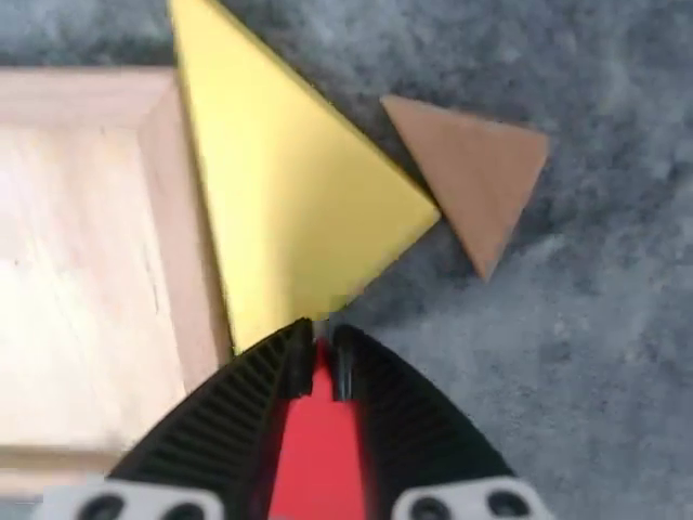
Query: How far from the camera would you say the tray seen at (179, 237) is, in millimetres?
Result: around 110 mm
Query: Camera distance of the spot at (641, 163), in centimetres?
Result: around 10.6 cm
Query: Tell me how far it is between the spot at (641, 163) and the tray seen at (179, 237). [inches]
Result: around 4.0 in
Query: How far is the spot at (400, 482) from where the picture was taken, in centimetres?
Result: around 8.1 cm
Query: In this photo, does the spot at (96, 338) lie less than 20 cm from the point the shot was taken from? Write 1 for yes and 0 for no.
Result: 1
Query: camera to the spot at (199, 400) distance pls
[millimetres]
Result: around 96 mm
